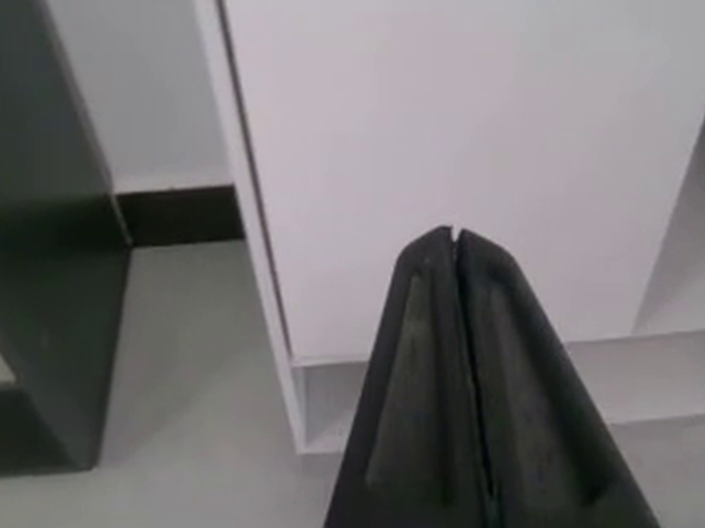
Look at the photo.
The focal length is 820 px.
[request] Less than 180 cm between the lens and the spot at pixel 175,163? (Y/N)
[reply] Y.
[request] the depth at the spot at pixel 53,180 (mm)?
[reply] Looks like 635 mm.
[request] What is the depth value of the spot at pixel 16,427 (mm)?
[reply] Roughly 617 mm from the viewpoint.
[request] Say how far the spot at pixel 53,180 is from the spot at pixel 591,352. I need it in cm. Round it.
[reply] It's about 45 cm.
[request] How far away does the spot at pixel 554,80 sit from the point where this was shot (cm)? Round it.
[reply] Estimated at 40 cm.
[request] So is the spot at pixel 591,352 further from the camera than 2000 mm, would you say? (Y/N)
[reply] N.
